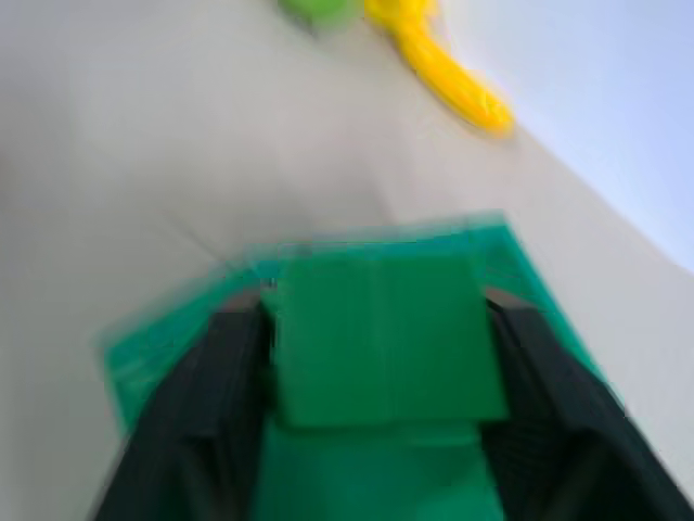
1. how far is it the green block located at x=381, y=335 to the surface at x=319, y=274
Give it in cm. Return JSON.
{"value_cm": 1.6}
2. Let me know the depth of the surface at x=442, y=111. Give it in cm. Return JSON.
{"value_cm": 34.3}
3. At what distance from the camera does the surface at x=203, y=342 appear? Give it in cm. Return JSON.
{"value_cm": 6.8}
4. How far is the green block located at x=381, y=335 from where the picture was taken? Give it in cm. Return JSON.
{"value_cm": 7.4}
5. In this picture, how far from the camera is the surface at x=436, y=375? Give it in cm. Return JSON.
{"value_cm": 7.1}
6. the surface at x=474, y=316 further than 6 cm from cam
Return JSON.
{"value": true}
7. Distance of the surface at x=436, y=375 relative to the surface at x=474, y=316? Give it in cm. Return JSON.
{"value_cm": 1.3}
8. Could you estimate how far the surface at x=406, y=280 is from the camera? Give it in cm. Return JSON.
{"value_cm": 7.9}
